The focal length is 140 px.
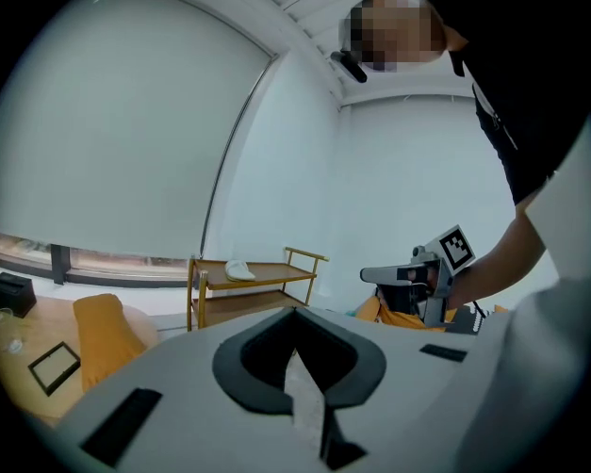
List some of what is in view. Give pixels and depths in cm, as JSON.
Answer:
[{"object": "shelf", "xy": [254, 279], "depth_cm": 59.7}]

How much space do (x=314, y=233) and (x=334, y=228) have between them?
230 mm

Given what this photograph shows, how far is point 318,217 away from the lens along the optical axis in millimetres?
1381

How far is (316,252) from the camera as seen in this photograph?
56.04 inches

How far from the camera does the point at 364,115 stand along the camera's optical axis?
132.2cm

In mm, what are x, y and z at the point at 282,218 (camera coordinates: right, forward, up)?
(-98, 1045, 137)

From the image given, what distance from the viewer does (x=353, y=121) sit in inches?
54.93

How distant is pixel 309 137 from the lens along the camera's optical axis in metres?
1.114

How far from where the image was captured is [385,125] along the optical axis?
117.4 cm

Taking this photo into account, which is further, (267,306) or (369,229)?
(369,229)

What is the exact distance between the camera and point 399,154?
110.2cm

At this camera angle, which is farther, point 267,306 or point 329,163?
point 329,163

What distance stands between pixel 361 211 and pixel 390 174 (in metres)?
0.463

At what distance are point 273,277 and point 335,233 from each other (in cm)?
92.9

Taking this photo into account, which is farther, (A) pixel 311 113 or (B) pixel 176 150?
(A) pixel 311 113

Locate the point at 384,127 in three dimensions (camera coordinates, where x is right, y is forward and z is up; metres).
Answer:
(0.971, 1.188, 1.198)

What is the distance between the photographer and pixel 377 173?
1224 mm

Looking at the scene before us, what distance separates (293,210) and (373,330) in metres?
1.090
